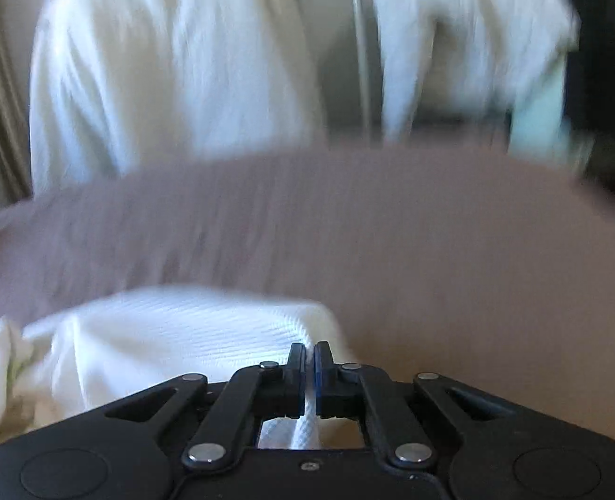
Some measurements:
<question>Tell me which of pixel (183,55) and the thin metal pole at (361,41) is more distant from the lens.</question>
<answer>thin metal pole at (361,41)</answer>
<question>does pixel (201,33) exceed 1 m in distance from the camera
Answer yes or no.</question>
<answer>no</answer>
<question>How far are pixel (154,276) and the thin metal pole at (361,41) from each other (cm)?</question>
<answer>77</answer>
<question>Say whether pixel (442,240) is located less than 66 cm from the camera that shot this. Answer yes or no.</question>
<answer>yes</answer>
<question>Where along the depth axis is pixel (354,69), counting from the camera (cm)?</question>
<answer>84</answer>
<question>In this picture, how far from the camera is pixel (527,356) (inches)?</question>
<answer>8</answer>
